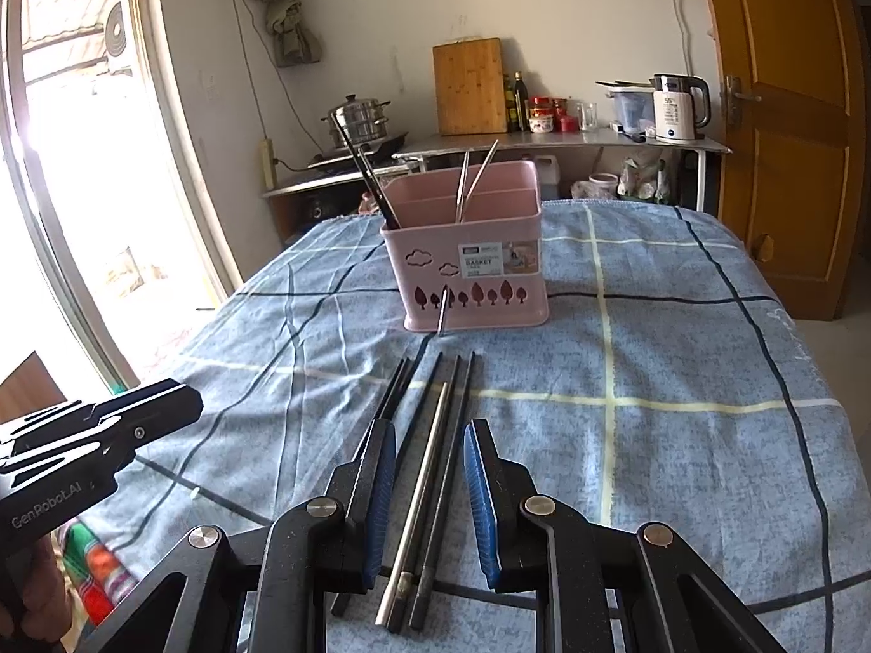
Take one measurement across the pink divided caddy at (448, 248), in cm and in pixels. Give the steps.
True size ≈ 13.7 cm
Endpoints: (389, 253), (539, 242)
Size in pixels = sqrt((539 - 389)^2 + (253 - 242)^2) = 150 px
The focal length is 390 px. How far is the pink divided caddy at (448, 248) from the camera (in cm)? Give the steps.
Distance from the camera = focal length * true size / size in pixels = 390 * 13.7 / 150 = 35.6 cm
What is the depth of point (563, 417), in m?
0.27
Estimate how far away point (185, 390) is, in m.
0.16
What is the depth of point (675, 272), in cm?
38.7
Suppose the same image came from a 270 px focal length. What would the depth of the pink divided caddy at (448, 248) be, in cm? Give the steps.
Distance from the camera = focal length * true size / size in pixels = 270 * 13.7 / 150 = 24.7 cm
